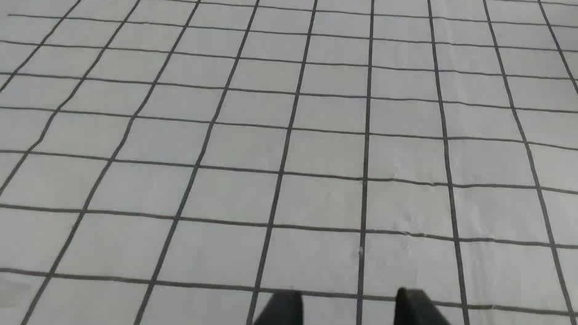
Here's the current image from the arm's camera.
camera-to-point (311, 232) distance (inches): 11.5
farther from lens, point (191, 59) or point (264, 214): point (191, 59)
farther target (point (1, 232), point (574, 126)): point (574, 126)
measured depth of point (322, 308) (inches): 10.1
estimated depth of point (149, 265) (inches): 11.0
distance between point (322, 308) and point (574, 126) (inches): 8.5
